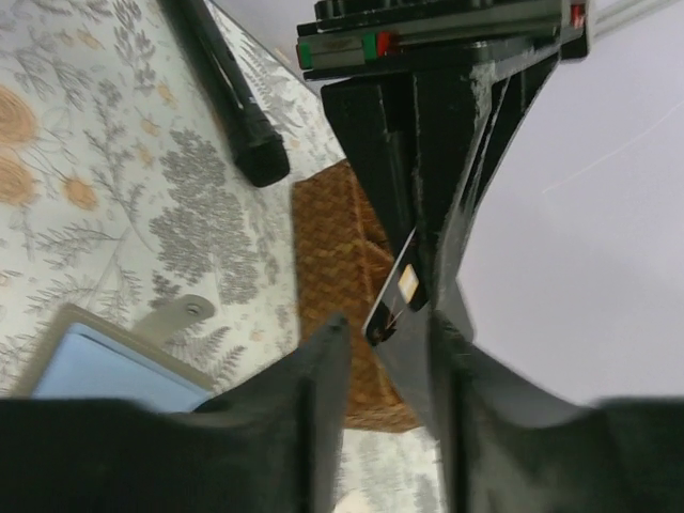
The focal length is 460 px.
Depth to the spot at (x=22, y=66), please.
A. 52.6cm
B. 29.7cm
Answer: B
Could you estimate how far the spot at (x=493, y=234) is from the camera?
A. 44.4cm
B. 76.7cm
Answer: B
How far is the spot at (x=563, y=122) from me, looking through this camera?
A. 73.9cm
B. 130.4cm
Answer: A
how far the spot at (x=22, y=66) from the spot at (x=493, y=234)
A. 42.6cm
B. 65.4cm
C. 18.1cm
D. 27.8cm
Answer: B
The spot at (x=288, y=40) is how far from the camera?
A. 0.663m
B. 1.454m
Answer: A
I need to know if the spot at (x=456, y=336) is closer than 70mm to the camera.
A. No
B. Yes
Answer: A
